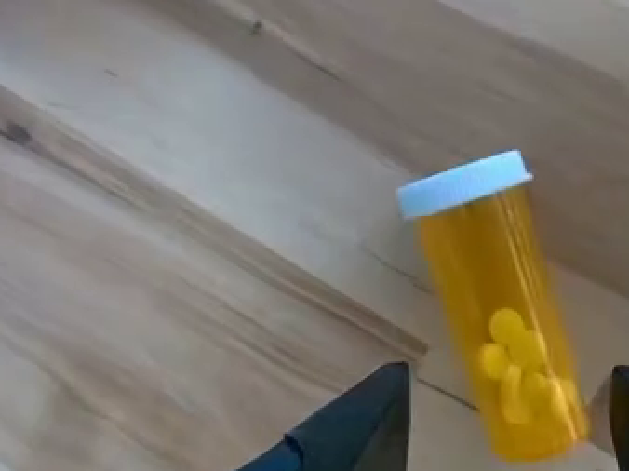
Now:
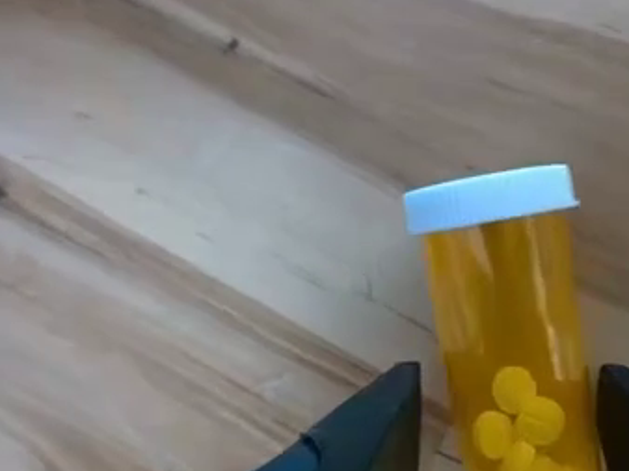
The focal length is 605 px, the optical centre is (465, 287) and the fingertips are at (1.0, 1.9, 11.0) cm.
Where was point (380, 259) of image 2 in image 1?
[375, 221]
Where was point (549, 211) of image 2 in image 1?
[511, 187]
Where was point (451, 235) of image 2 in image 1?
[444, 214]
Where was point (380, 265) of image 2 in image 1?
[374, 225]
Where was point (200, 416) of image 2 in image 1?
[209, 343]
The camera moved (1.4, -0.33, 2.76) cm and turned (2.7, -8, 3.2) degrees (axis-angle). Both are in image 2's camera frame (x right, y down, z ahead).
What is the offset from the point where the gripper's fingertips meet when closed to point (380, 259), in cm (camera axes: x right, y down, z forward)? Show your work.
Same point in image 1: (375, 221)
Lens distortion: small
With the camera's turn undone = (375, 221) rotated by (-2.7, 8, -3.2) degrees = (458, 253)
Parallax in x = 458 - 380 = 78 px
Pixels from centre = 458 - 465 = -7 px
Depth = (focal length * move right - pixels from centre * move ahead) / parallax = (605 * 1.4 - (-7) * 2.76) / 78 = (847 - (-19.32)) / 78 = 866.32 / 78 = 11.1 cm
Right of the camera = (x - centre x) * depth / focal length = (380 - 465) * 11.1 / 605 = -1.6 cm
Down from the camera = (y - centre y) * depth / focal length = (259 - 287) * 11.1 / 605 = -0.5 cm
From the fingertips = (right, down, depth) - fingertips = (-1.6, -0.5, 11.1) - (1.0, 1.9, 11.0) = (-2.6, -2.4, 0.1) cm
Between the fingers? no
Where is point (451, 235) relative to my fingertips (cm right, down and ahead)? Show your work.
Same point in image 1: (444, 214)
Lens distortion: small
With the camera's turn undone = (444, 214) rotated by (-2.7, 8, -3.2) degrees = (525, 241)
Parallax in x = 525 - 451 = 74 px
Pixels from centre = 525 - 465 = 60 px
Depth = (focal length * move right - pixels from centre * move ahead) / parallax = (605 * 1.4 - 60 * 2.76) / 74 = (847 - 165.6) / 74 = 681.4 / 74 = 9.2 cm
Right of the camera = (x - centre x) * depth / focal length = (451 - 465) * 9.2 / 605 = -0.2 cm
Down from the camera = (y - centre y) * depth / focal length = (235 - 287) * 9.2 / 605 = -0.8 cm
From the fingertips = (right, down, depth) - fingertips = (-0.2, -0.8, 9.2) - (1.0, 1.9, 11.0) = (-1.2, -2.7, -1.8) cm
Between the fingers? no
